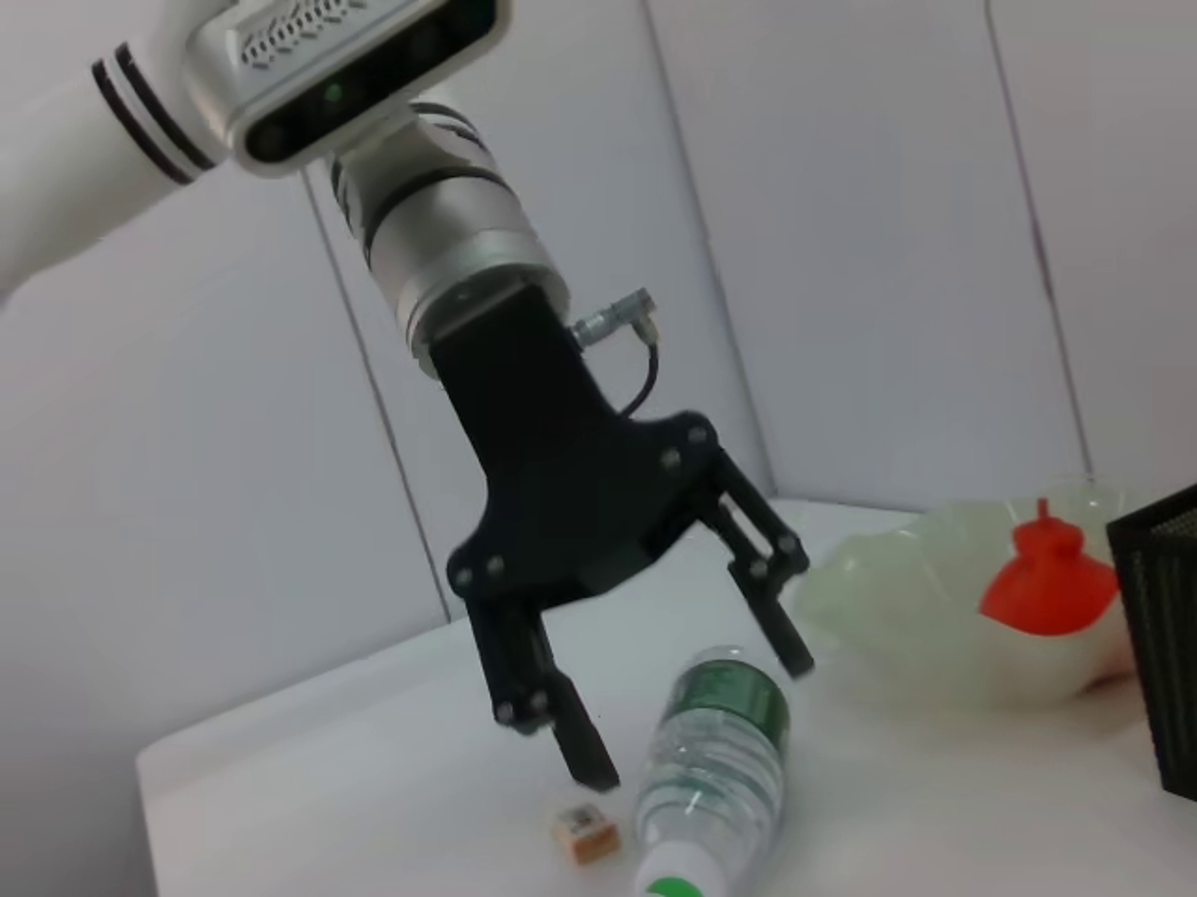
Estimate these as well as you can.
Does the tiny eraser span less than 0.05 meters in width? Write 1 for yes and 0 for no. 1
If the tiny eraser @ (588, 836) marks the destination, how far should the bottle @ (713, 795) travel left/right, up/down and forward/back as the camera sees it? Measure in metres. Left by 0.049 meters; down by 0.040 meters; forward by 0.070 meters
